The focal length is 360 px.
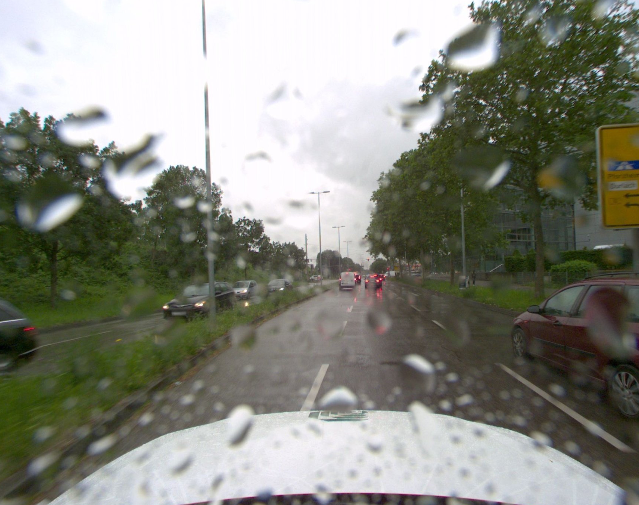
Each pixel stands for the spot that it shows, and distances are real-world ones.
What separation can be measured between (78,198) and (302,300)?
42.0 feet

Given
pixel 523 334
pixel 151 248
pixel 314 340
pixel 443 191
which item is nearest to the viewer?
pixel 523 334

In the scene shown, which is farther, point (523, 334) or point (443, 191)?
point (443, 191)

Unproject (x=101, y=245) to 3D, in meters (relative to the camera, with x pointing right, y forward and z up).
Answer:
(-12.62, 21.52, 0.36)

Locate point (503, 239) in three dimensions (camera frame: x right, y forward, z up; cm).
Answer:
(1408, 2713, 95)

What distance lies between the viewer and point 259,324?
11820 millimetres

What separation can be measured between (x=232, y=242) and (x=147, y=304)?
42.9ft

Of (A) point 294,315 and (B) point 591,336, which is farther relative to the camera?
(A) point 294,315

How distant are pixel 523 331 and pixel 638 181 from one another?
650cm

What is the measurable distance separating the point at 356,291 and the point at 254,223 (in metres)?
19.8

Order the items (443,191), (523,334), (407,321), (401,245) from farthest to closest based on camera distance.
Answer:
(401,245)
(443,191)
(407,321)
(523,334)

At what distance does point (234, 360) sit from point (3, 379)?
11.0 feet

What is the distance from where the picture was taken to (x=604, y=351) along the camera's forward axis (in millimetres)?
3844

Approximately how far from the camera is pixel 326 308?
16521mm

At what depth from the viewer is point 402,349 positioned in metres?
7.22

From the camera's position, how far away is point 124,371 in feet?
15.1

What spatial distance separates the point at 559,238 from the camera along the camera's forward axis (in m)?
9.91

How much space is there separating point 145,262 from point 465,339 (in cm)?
3947

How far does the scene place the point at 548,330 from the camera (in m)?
5.05

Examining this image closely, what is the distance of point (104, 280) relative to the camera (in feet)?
96.2

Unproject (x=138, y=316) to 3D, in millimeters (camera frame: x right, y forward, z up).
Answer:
(-9258, 18759, -3277)

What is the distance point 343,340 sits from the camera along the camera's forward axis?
856cm
